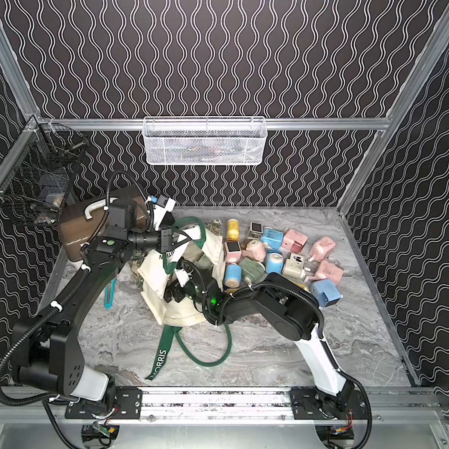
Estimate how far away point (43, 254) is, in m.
1.019
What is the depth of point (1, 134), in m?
0.793
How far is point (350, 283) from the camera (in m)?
0.997
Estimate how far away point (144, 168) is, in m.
1.128
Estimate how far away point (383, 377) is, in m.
0.806
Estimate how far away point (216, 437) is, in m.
0.714
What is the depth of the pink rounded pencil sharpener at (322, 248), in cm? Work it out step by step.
Edges: (311, 258), (332, 238)
True size ≈ 10.4 cm
Size in the image = sqrt((332 - 311)^2 + (258 - 238)^2) = 29 px
Focal length ≈ 280 px
Distance = focal length * true size / size in the image = 280 * 10.4 / 29 = 100.4 cm
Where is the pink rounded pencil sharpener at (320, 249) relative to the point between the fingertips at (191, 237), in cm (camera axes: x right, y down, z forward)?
46.2, 4.4, 24.5
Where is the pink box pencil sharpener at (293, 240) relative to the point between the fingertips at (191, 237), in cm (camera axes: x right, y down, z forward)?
38.1, 1.1, 29.5
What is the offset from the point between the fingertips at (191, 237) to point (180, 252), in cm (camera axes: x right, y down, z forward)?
-3.1, 3.9, -1.1
